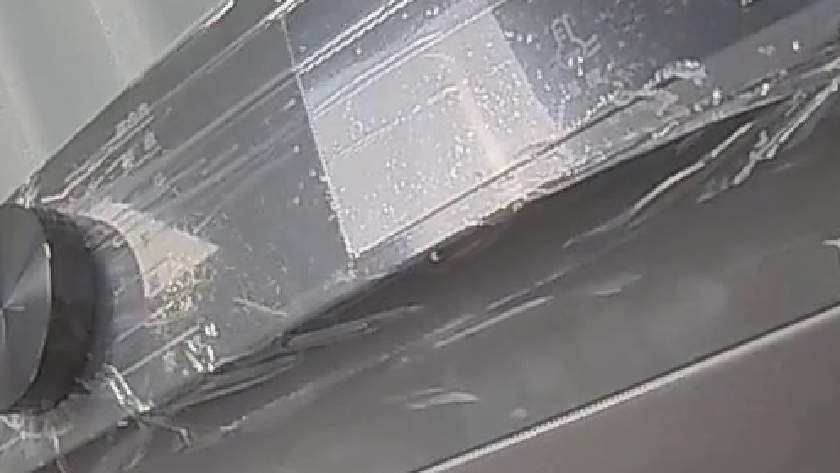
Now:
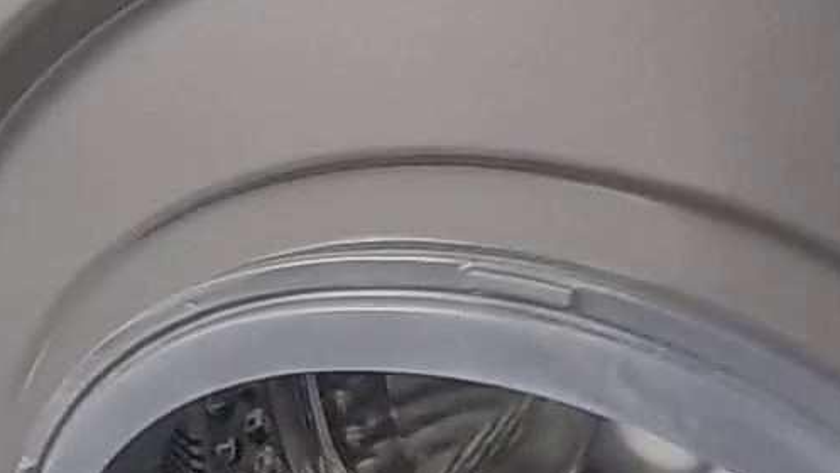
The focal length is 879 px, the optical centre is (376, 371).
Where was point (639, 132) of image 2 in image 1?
out of view
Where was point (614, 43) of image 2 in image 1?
out of view
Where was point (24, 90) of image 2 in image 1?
out of view
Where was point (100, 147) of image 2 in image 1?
out of view
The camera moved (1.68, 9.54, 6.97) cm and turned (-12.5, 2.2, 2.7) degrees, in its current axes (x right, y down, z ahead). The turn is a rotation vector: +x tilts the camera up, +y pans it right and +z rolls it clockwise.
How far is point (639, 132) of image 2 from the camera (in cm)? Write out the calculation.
Same point in image 1: out of view, so can't triangulate
Depth ≈ 13.3 cm
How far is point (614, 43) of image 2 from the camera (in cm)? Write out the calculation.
Same point in image 1: out of view, so can't triangulate
Depth ≈ 12.8 cm
